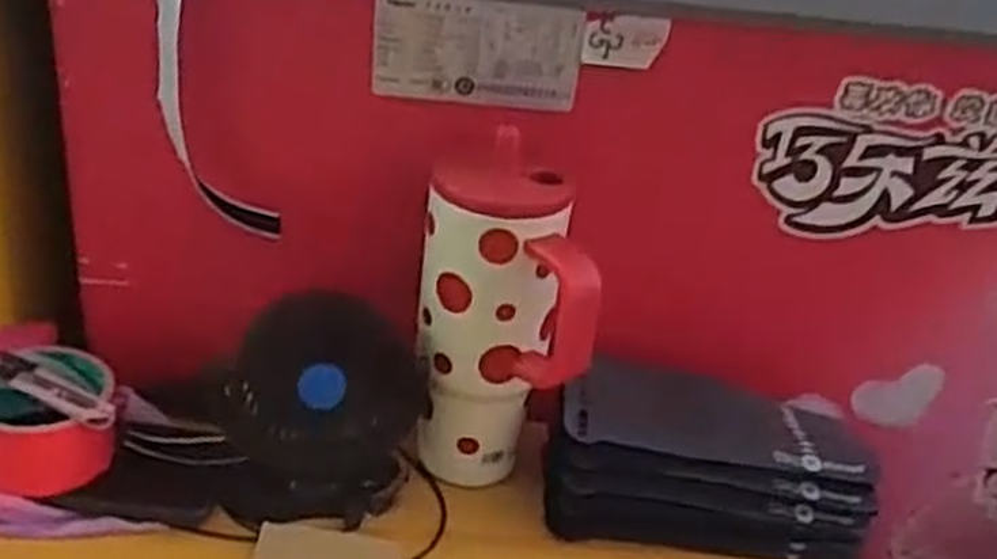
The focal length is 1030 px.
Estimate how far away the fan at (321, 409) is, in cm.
62.9
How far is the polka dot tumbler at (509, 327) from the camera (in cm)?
64.4
